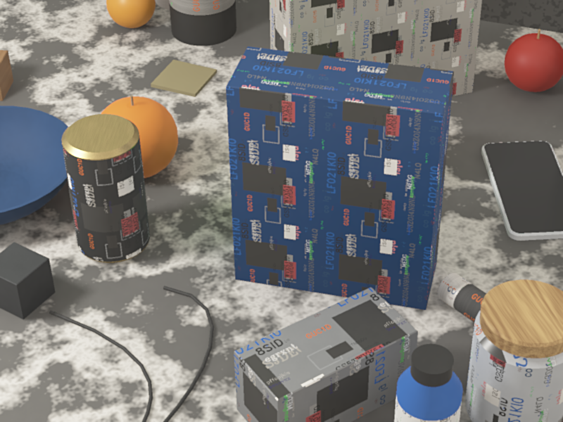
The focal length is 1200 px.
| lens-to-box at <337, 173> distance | 95.9 cm |
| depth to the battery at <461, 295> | 100.8 cm |
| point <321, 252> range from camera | 101.4 cm |
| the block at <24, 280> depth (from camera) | 100.5 cm |
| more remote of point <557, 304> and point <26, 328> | point <26, 328> |
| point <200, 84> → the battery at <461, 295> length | 43.1 cm |
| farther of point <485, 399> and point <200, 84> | point <200, 84> |
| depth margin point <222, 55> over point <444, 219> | 23.4 cm |
